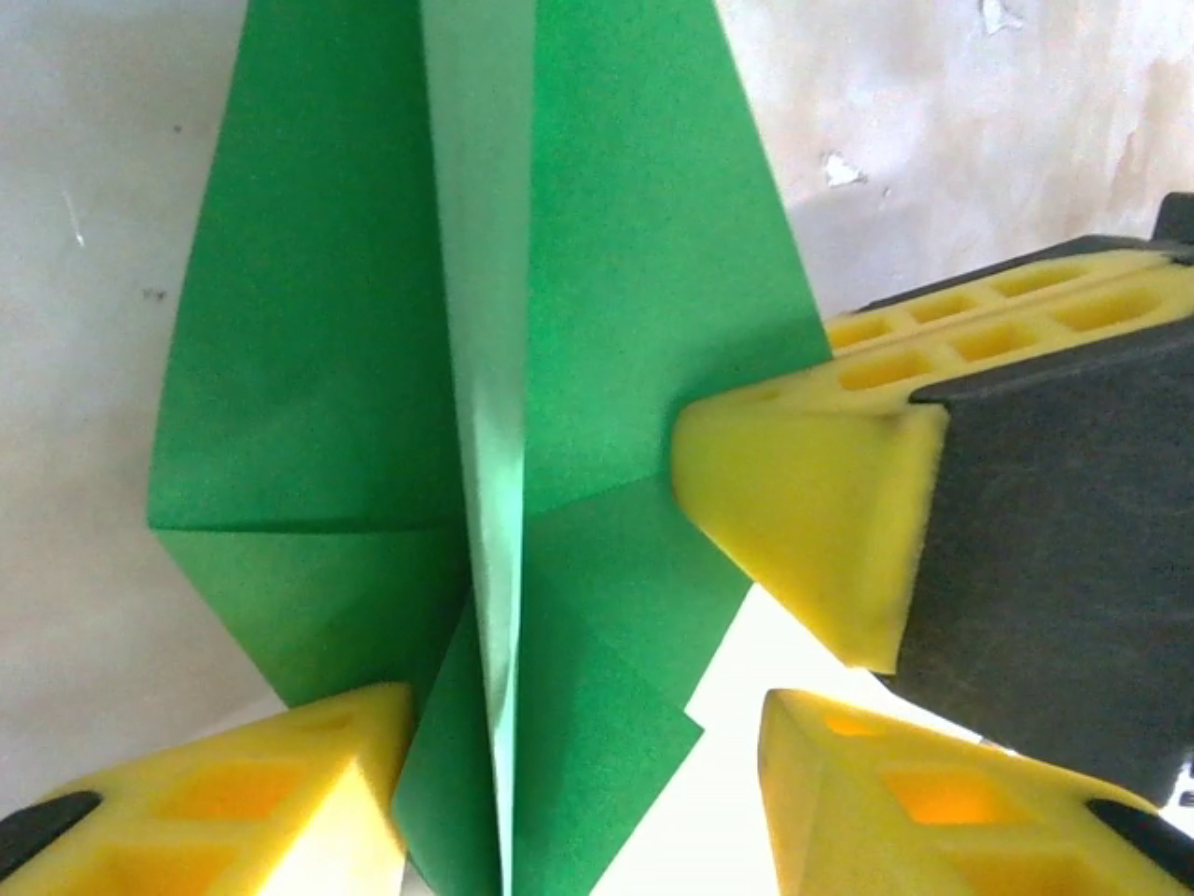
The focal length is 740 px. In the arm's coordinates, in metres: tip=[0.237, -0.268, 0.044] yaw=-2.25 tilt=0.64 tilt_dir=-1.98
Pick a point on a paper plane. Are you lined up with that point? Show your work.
Paper plane: at (616, 280)
Where the gripper would land if it went straight down: (591, 722)
Offset right in the picture: about 0.006 m
Offset up in the picture: about 0.054 m
Picture right, in the arm's axes = (cos(yaw), sin(yaw)) = (cos(-2.25), sin(-2.25)) = (-0.628, -0.778)
Picture up, in the arm's axes = (-sin(yaw), cos(yaw)) = (0.778, -0.628)
Move = offset right * picture right + offset up * picture up = 0.006 * (-0.628, -0.778) + 0.054 * (0.778, -0.628) = (0.038, -0.039) m
New position = tip + move = (0.237, -0.268) + (0.038, -0.039) = (0.275, -0.307) m
Distance to move = sqrt(0.038^2 + (-0.039)^2) = 0.054 m
Lined up (within 0.02 m)? 0.054 >= 0.02, so no
